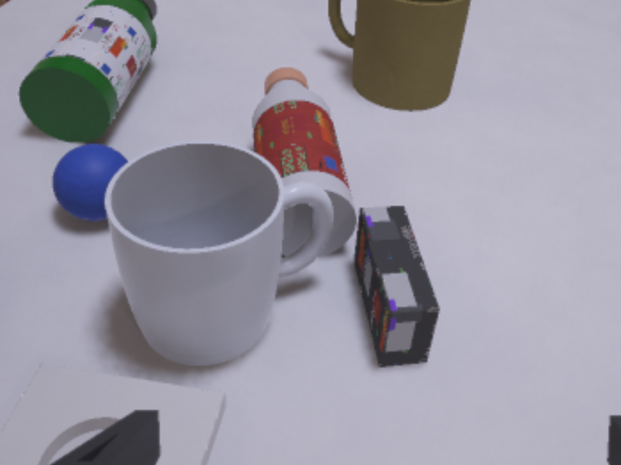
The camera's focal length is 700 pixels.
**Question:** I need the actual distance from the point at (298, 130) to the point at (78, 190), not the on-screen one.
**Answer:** 5 in

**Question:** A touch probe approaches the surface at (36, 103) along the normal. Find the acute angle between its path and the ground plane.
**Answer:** 0°

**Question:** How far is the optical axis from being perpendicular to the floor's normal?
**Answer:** 43°

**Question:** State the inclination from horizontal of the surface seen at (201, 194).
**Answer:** 88°

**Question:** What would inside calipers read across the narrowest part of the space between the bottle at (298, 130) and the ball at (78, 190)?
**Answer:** 3 in

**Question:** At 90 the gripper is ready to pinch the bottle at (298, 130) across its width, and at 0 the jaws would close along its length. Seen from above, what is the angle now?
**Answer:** 78°

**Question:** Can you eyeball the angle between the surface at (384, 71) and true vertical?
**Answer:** 2°

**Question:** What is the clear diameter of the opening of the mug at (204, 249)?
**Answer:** 3 in

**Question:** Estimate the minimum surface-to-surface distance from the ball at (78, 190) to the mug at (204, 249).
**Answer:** 2 in

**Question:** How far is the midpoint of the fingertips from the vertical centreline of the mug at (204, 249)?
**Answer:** 7 in

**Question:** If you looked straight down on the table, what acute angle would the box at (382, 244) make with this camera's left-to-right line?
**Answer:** 83°

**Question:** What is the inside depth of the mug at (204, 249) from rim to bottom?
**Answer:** 3 in

